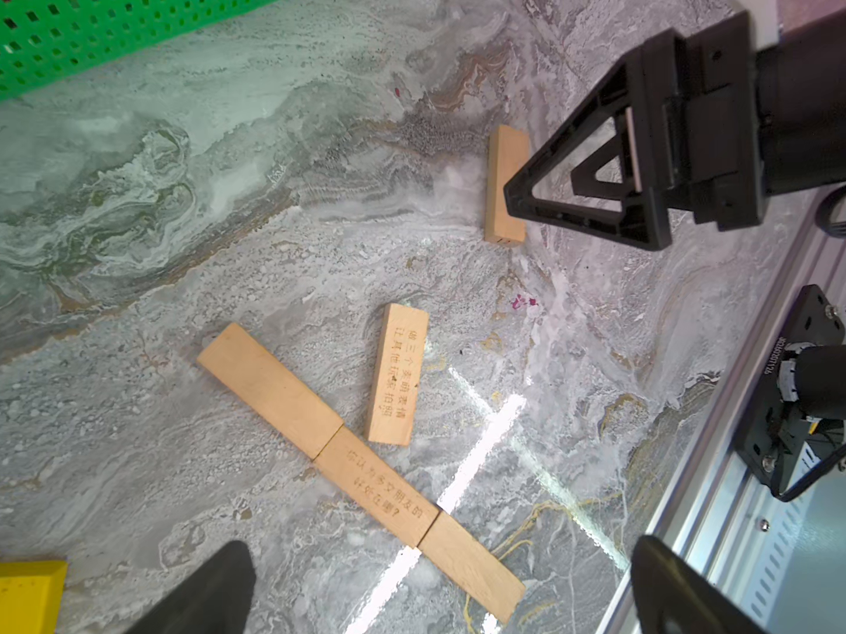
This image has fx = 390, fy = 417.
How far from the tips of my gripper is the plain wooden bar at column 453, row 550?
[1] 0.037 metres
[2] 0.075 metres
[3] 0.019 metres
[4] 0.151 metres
[4] 0.151 metres
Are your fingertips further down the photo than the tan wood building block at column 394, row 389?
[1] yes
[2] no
[1] yes
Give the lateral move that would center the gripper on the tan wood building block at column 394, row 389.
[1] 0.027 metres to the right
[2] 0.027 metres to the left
[2] 0.027 metres to the left
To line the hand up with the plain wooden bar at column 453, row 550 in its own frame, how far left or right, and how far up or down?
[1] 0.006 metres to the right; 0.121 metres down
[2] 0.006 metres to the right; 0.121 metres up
[1] 0.006 metres to the right; 0.121 metres down
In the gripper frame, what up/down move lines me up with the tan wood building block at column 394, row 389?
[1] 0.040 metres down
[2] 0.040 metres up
[1] 0.040 metres down
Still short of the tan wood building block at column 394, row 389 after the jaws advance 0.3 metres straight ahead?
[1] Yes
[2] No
[2] No
